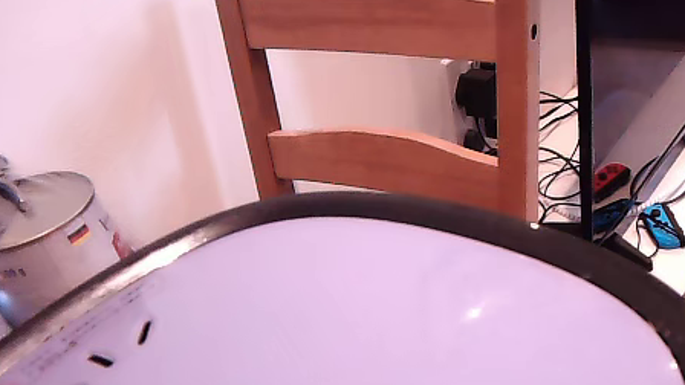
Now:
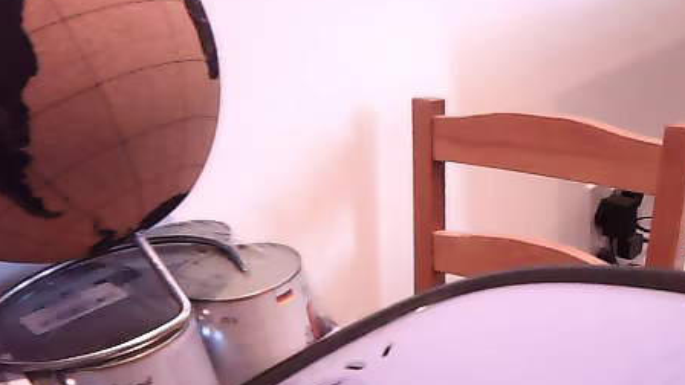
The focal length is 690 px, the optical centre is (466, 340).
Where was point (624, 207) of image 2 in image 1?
[484, 81]
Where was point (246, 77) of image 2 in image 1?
out of view
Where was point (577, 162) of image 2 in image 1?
[408, 34]
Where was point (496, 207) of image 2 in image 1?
[341, 95]
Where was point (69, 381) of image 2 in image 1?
out of view
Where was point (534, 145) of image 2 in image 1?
[358, 18]
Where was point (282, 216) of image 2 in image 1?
[79, 135]
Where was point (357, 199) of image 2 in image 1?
[170, 104]
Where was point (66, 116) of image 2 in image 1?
out of view
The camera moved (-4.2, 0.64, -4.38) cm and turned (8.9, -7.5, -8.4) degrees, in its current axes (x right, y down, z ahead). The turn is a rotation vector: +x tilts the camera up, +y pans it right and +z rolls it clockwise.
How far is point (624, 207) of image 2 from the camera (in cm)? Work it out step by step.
Same point in image 1: (484, 81)
Lens distortion: small
With the camera's turn undone = (484, 81) rotated by (-8.9, 7.5, 8.4) degrees = (601, 206)
Disparity in x = 601 - 624 = -23 px
Pixels from centre = 601 - 466 = 135 px
Depth = (focal length * move right - pixels from centre * move ahead) / disparity = (690 * (-4.2) - 135 * (-4.38)) / (-23) = (-2898 - (-591.3)) / (-23) = -2306.7 / (-23) = 100.3 cm
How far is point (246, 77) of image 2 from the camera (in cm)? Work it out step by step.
Same point in image 1: out of view, so can't triangulate
Depth by eye: about 63.1 cm
